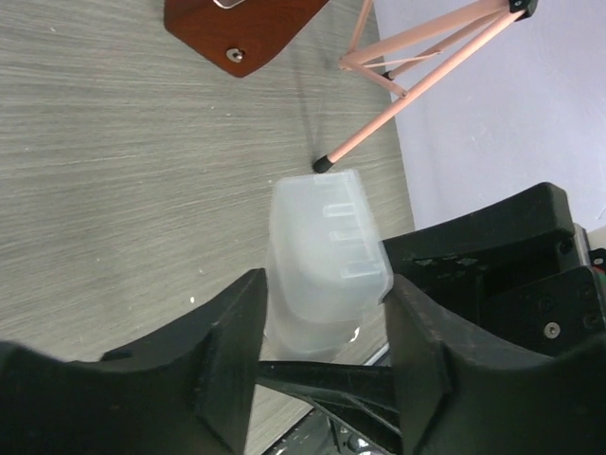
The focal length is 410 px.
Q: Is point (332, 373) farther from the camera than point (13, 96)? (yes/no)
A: no
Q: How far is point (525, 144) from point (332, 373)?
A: 0.664 m
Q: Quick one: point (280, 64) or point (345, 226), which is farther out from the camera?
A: point (280, 64)
